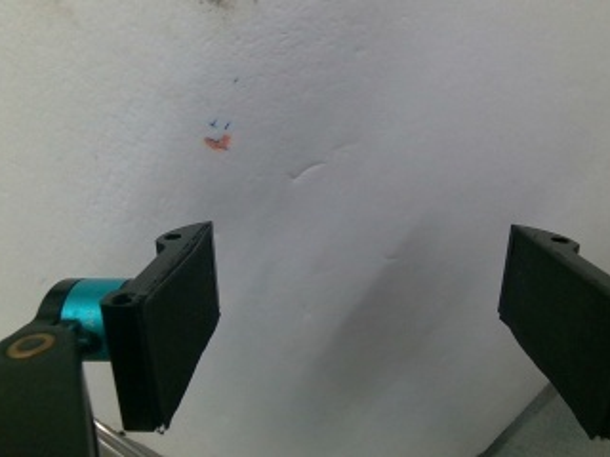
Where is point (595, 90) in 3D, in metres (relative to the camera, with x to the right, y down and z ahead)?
(0.089, -0.042, 0.122)

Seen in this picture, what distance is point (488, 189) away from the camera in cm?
13.4

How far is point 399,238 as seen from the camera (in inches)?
5.61

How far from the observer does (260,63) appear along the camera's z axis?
13.8cm

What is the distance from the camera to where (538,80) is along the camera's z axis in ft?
0.41

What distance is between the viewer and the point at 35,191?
0.525 ft

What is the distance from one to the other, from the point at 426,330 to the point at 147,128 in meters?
0.12

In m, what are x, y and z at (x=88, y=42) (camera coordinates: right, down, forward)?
(-0.074, -0.064, 0.144)

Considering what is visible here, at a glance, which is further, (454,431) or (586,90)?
(454,431)

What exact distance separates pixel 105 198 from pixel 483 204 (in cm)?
13.5

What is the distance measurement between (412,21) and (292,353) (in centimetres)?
12.3

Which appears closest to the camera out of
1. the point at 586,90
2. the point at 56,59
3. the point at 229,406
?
the point at 586,90

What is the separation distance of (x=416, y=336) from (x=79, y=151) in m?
0.14

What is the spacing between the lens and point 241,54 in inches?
5.43

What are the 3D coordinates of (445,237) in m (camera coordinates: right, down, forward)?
(0.048, 0.003, 0.140)

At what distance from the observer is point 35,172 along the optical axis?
15.8cm

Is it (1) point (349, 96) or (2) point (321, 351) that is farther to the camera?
(2) point (321, 351)

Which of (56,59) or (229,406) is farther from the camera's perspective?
(229,406)

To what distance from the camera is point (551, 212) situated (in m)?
0.13

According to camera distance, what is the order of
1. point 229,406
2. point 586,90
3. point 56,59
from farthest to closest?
1. point 229,406
2. point 56,59
3. point 586,90

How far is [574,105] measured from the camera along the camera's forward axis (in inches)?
4.90

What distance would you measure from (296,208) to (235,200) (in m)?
0.02
